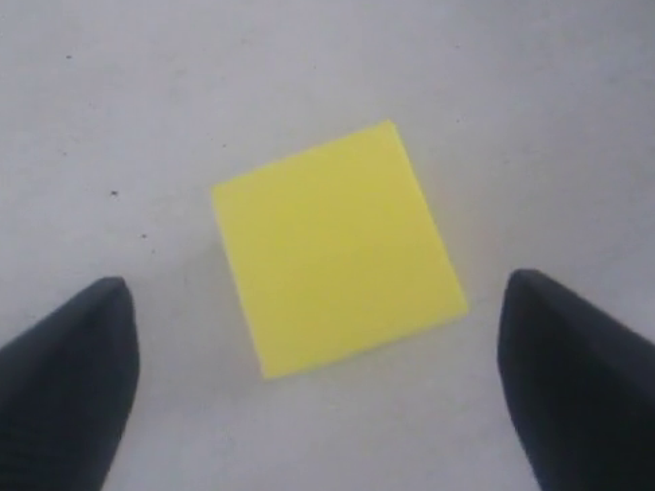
(1) Figure out the depth difference between pixel x=499, y=478 and the closer pixel x=46, y=390
Measure in inches. Round it.
Solution: ~6 inches
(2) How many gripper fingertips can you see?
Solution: Two fingertips
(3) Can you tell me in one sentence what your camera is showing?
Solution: I see a plain yellow square-shaped object lying at an angle on a pale grey surface with a few dark specks, with dark gripper fingertips at the lower left and right edges.
(4) Need the closer of the cube at x=335, y=246 and pixel x=210, y=490 to the camera.
Solution: the cube at x=335, y=246
(5) i need the depth for pixel x=379, y=385
Measure in inches. Round it.
Solution: ~9 inches
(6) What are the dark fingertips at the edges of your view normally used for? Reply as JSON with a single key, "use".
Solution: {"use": "gripping and holding objects"}
